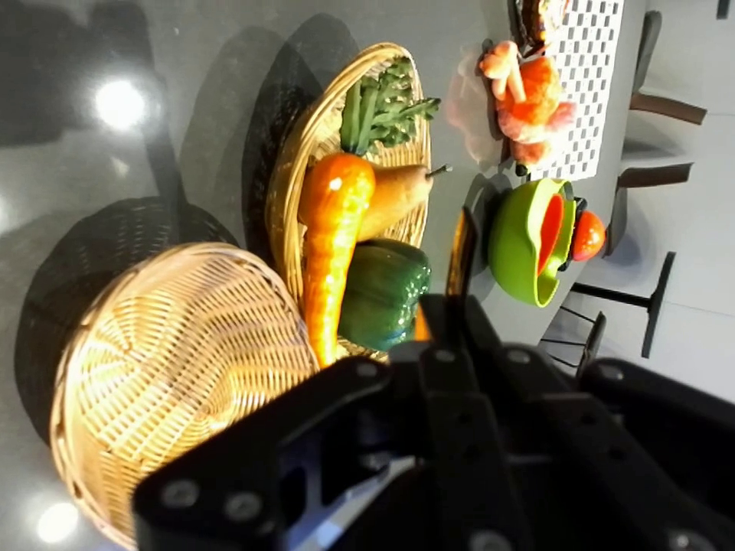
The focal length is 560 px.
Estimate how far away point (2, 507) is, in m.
0.28
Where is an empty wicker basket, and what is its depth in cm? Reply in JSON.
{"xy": [171, 360], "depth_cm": 34.1}
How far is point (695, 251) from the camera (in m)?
2.83
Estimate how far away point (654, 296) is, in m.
2.51
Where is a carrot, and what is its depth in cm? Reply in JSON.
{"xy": [333, 237], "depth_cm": 33.9}
